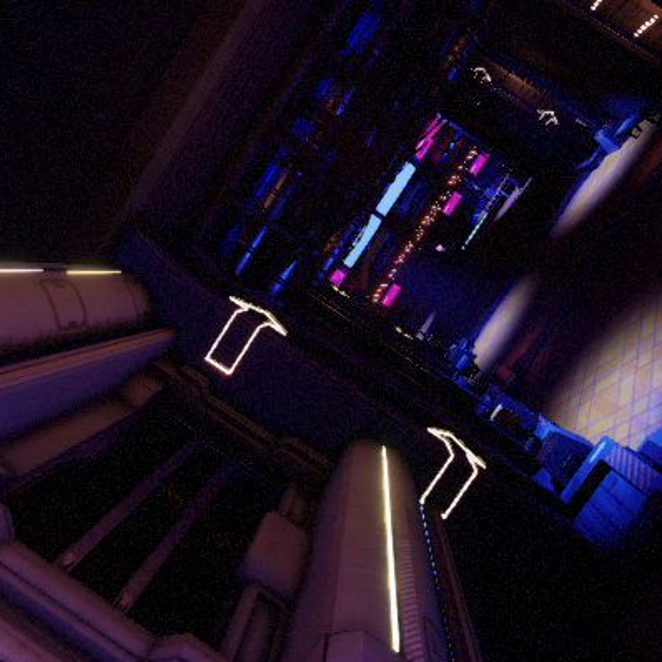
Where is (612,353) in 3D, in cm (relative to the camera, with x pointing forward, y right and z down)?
(1263, 669, 50)

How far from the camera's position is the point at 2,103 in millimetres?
7791

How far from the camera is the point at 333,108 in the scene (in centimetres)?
1108

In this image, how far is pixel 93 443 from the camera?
18.8 feet

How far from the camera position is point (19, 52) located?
771 cm

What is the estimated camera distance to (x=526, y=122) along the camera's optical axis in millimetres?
29645

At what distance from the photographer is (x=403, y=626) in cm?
395

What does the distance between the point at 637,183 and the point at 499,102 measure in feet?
46.0

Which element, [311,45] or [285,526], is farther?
[311,45]

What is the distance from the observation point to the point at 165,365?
25.5 feet

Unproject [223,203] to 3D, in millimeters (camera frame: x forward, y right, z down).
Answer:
(10525, -2142, -2564)

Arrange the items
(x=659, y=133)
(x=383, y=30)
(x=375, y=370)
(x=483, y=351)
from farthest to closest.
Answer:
(x=483, y=351)
(x=659, y=133)
(x=375, y=370)
(x=383, y=30)

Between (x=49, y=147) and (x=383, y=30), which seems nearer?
(x=49, y=147)

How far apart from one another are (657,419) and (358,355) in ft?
23.0

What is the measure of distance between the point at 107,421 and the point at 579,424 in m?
10.2

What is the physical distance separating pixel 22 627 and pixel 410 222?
42.4 m

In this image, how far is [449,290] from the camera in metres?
43.0

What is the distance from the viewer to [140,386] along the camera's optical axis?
712cm

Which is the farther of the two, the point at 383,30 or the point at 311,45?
the point at 383,30

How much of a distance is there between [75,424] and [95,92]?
4.85 meters

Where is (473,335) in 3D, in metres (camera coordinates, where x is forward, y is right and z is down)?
(25.98, 6.94, 0.14)

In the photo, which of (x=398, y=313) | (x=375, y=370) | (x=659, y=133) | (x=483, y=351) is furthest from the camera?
(x=398, y=313)

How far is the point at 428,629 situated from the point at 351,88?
400 inches
